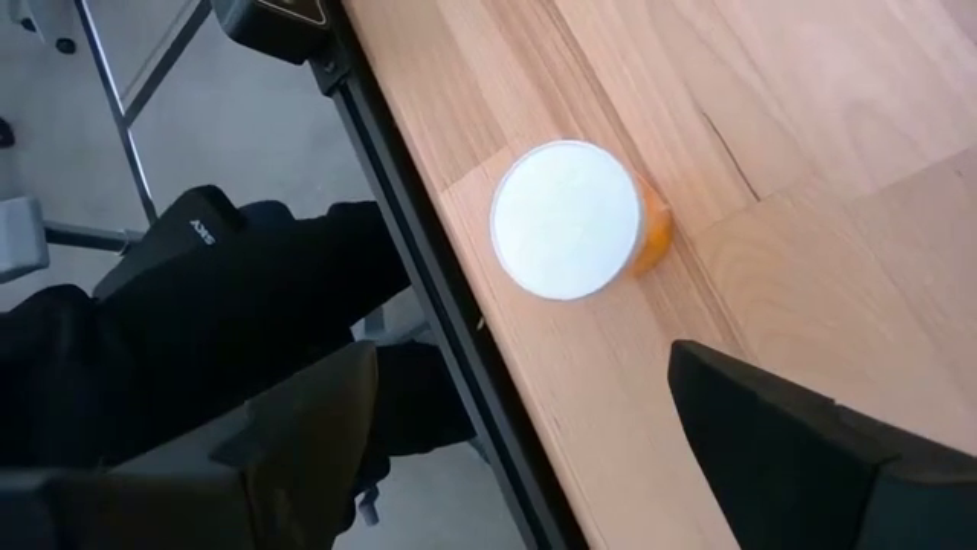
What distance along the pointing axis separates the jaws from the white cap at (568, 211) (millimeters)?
41 mm
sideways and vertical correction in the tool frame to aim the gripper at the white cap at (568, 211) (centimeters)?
right: 1.2 cm, then up: 2.4 cm
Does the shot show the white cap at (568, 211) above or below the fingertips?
above
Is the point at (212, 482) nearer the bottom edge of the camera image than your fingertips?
yes
